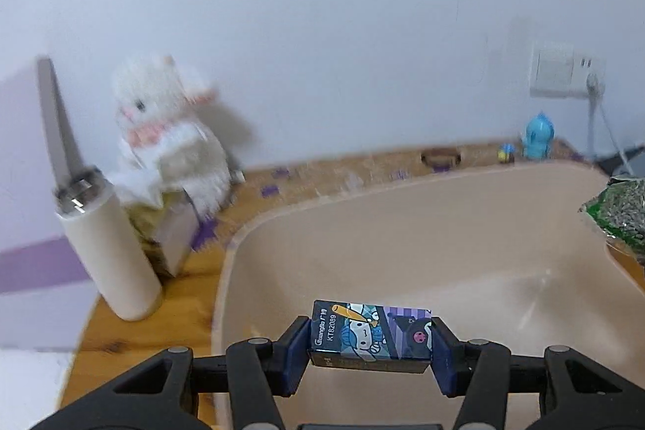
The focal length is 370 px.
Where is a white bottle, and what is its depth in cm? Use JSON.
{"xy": [96, 225], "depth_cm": 25.3}
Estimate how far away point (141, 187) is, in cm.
34.7
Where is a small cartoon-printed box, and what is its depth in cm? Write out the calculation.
Position in the image: (351, 334)
Endpoints: (368, 370), (373, 305)
Apparent size = sqrt((373 - 368)^2 + (370 - 305)^2) = 65 px
True size: about 2.6 cm
Depth = focal length * true size / apparent size = 370 * 2.6 / 65 = 14.8 cm
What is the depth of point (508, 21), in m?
0.473
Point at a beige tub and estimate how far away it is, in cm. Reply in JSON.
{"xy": [494, 249], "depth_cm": 31.1}
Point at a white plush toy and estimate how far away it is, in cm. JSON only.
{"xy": [167, 149], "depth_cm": 37.7}
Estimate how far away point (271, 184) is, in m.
0.512
